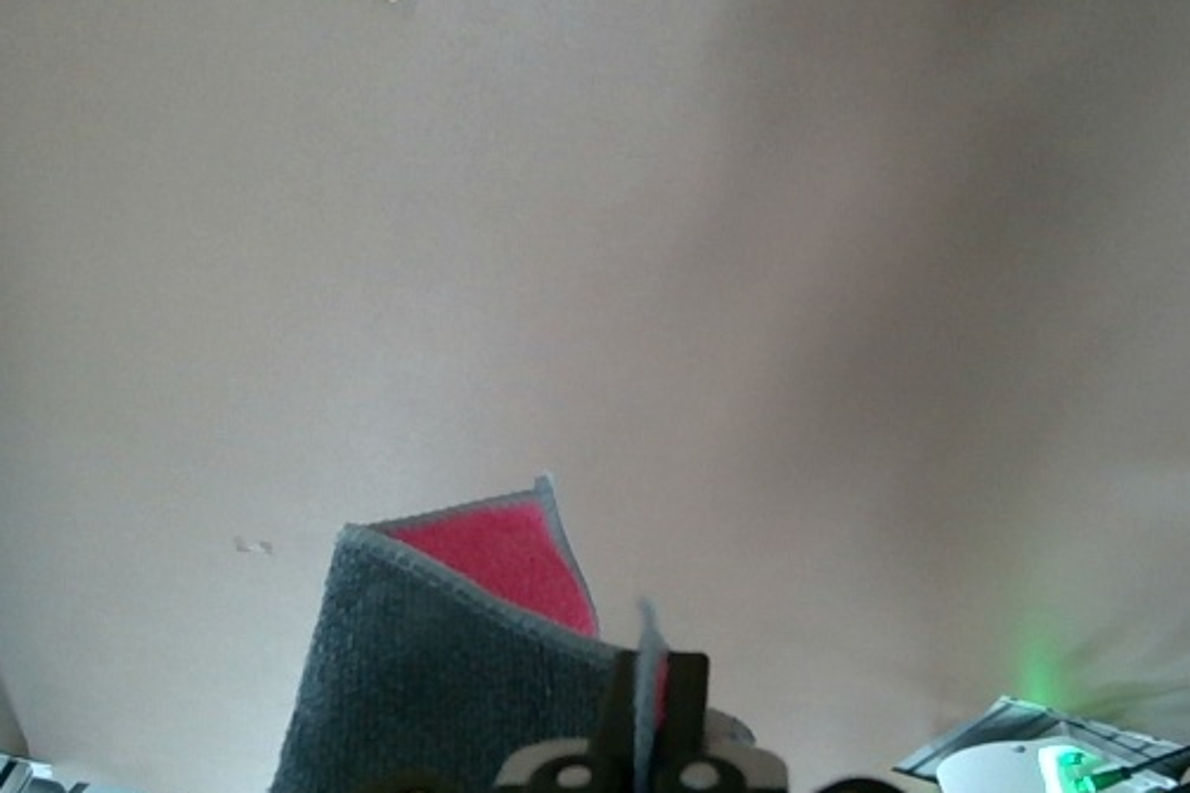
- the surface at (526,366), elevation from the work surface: 0 mm
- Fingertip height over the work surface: 314 mm
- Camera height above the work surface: 388 mm
